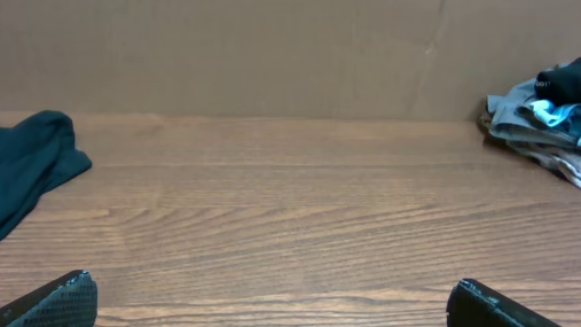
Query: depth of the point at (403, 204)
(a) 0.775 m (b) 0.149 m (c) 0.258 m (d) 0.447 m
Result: d
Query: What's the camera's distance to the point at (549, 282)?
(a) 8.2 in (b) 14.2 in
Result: b
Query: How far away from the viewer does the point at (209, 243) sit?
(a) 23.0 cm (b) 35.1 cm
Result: b
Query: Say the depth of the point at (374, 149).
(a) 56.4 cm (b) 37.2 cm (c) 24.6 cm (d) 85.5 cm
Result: a
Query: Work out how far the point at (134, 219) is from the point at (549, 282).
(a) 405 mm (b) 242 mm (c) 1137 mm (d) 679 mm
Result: a
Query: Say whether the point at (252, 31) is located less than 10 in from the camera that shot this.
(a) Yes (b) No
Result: b
